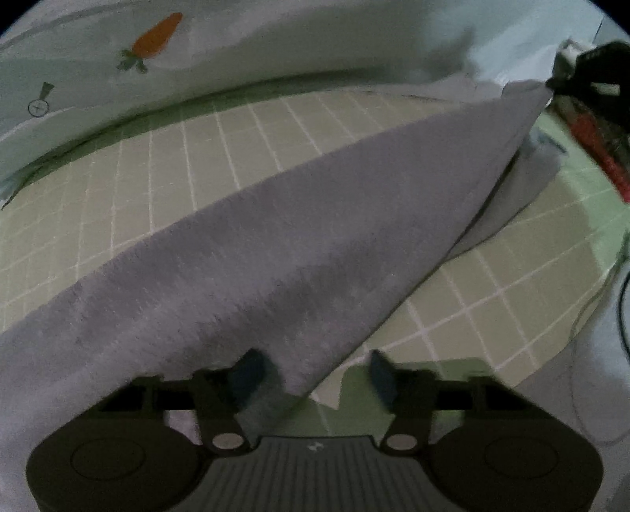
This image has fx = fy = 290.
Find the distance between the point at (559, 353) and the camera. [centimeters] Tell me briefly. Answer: Somewhere near 17.6 centimetres.
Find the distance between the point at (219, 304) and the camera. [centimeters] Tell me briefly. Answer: Somewhere near 16.4 centimetres.
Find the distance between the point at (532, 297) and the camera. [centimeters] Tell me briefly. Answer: Somewhere near 20.2 centimetres.
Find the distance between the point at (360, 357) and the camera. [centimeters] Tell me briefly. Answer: Somewhere near 17.5 centimetres.
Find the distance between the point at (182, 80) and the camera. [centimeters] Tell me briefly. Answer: Somewhere near 25.4 centimetres.
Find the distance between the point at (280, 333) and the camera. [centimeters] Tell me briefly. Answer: Somewhere near 16.8 centimetres.
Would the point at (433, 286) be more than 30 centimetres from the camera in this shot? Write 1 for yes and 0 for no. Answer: 0
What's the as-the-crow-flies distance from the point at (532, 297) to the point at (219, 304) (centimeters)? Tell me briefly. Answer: Close to 23.1 centimetres.
